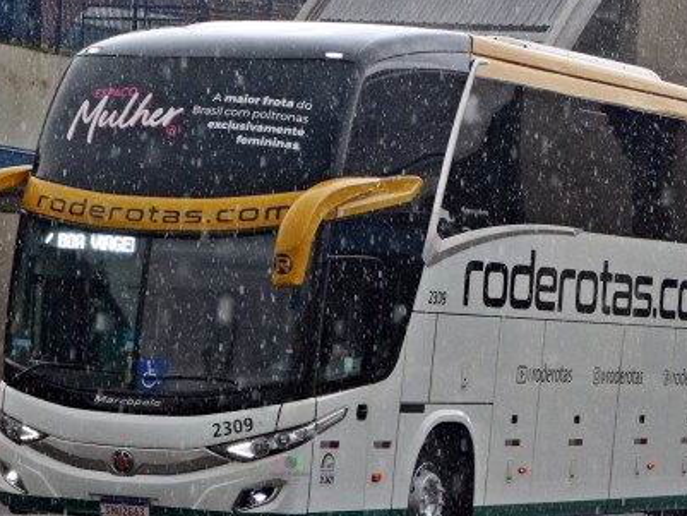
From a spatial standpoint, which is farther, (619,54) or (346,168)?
(619,54)

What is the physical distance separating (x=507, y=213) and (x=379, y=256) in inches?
63.0

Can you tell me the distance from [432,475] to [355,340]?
4.73 feet

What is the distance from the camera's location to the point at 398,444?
51.9ft

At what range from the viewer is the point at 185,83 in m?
15.8

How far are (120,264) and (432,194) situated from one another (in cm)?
226

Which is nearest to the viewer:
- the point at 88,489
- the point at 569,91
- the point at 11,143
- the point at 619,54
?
the point at 88,489

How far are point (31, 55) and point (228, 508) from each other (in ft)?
50.4

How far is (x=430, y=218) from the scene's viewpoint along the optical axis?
1595 cm

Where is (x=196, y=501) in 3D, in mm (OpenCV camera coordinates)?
(-955, 1578, 14895)

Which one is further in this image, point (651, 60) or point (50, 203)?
point (651, 60)

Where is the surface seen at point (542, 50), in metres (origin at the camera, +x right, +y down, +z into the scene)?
(1.54, -1.60, 17.71)

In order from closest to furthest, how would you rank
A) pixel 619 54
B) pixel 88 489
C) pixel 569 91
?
1. pixel 88 489
2. pixel 569 91
3. pixel 619 54

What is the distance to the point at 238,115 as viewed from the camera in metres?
15.5

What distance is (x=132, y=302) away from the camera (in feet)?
49.8

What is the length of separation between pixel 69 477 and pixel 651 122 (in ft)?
20.8

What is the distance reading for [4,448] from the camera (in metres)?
15.6

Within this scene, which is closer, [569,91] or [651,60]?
[569,91]

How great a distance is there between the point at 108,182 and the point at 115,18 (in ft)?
52.1

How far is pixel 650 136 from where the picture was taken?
744 inches

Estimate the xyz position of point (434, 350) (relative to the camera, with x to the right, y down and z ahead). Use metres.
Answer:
(0.64, 0.65, 16.15)

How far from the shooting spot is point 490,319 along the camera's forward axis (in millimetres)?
16798

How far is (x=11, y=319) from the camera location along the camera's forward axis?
15.7 metres
